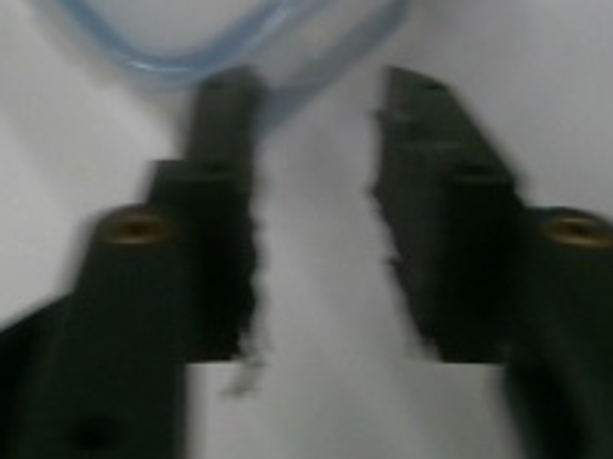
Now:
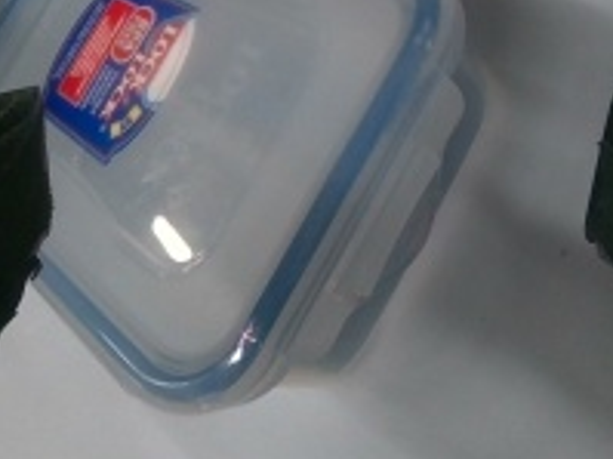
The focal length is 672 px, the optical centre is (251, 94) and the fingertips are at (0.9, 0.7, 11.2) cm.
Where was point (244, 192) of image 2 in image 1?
out of view
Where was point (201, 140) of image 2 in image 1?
out of view
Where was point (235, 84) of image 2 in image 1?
out of view
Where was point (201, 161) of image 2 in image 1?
out of view
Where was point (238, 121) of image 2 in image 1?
out of view
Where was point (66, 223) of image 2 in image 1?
out of view
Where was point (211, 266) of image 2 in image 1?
out of view
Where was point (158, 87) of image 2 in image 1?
out of view
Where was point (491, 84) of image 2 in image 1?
[417, 5]
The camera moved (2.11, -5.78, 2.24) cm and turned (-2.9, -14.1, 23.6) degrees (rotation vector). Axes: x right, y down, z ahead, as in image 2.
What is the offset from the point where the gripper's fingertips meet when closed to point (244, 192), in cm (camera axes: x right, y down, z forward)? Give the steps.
Same point in image 1: out of view, so can't triangulate
Estimated depth: about 11.4 cm
Right of the camera = (x - centre x) * depth / focal length = (244 - 251) * 11.4 / 672 = -0.1 cm
Down from the camera = (y - centre y) * depth / focal length = (192 - 94) * 11.4 / 672 = 1.7 cm
Offset = (right, down, depth) - fingertips = (-0.1, 1.7, 11.4) - (0.9, 0.7, 11.2) = (-1.0, 1.0, 0.2) cm
Is that point where the fingertips would close? maybe
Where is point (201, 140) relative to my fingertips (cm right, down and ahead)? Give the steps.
Same point in image 1: out of view, so can't triangulate
Estimated depth: about 12.3 cm
Right of the camera = (x - centre x) * depth / focal length = (201 - 251) * 12.3 / 672 = -0.9 cm
Down from the camera = (y - centre y) * depth / focal length = (140 - 94) * 12.3 / 672 = 0.8 cm
Offset = (right, down, depth) - fingertips = (-0.9, 0.8, 12.3) - (0.9, 0.7, 11.2) = (-1.8, 0.1, 1.1) cm
Is that point where the fingertips would close? maybe
